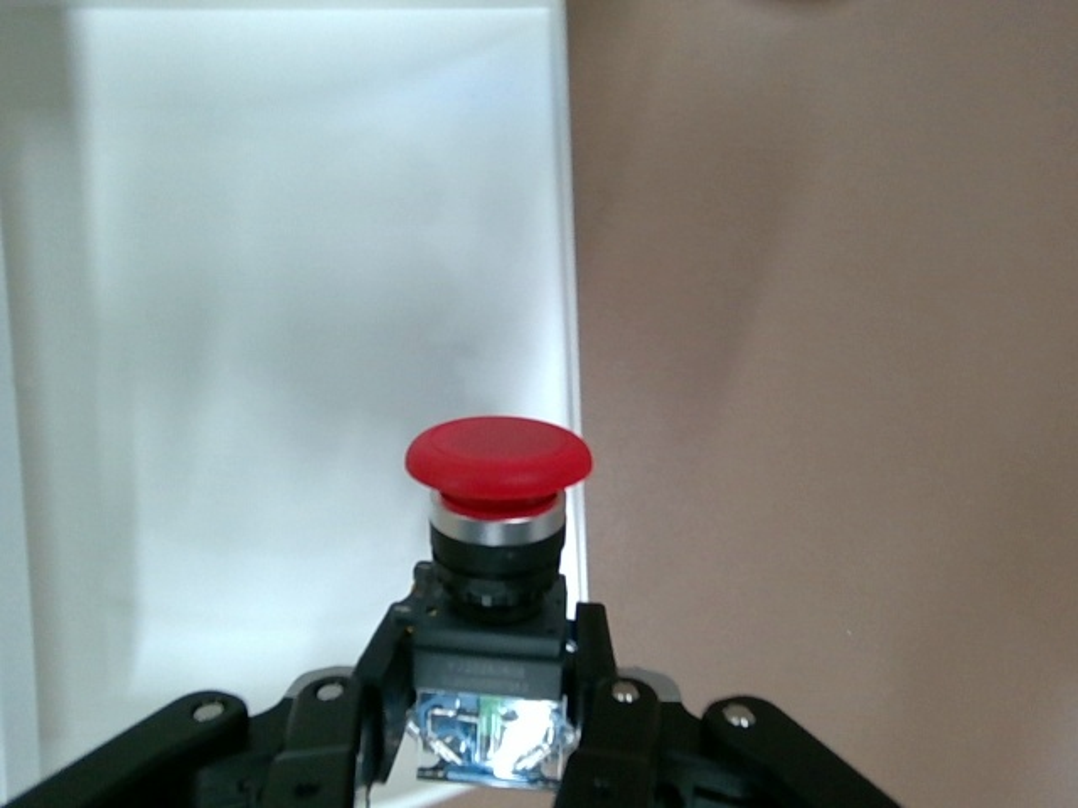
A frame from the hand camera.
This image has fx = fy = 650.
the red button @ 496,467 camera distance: 13.0 cm
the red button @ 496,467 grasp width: 3.8 cm
